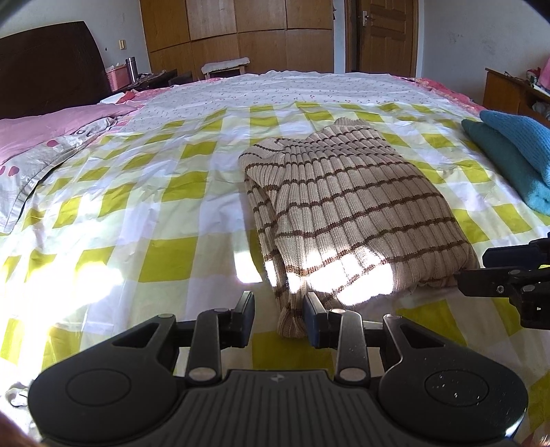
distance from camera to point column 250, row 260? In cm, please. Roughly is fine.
23 cm
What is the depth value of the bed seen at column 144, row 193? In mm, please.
304 mm
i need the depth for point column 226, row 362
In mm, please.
165 mm
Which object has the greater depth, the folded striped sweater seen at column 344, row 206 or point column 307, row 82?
point column 307, row 82
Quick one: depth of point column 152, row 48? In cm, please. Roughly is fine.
167 cm
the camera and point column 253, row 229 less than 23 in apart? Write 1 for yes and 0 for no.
1
